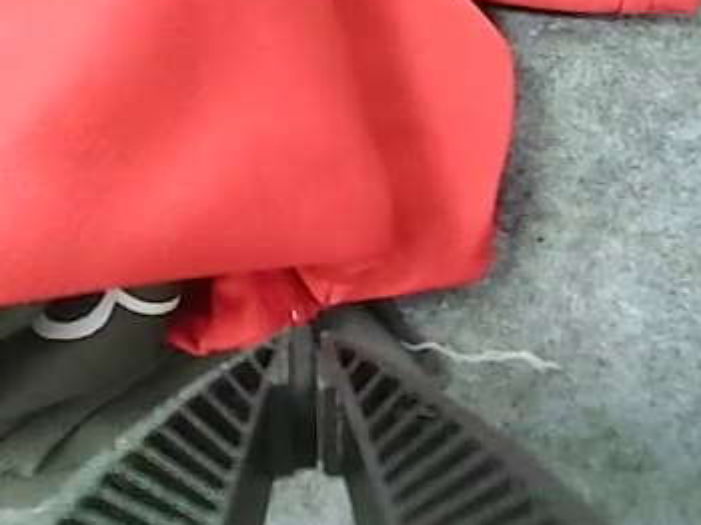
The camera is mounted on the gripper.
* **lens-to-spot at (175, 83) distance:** 12.8cm
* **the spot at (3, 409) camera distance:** 17.2cm
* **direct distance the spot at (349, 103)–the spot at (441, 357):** 6.9cm
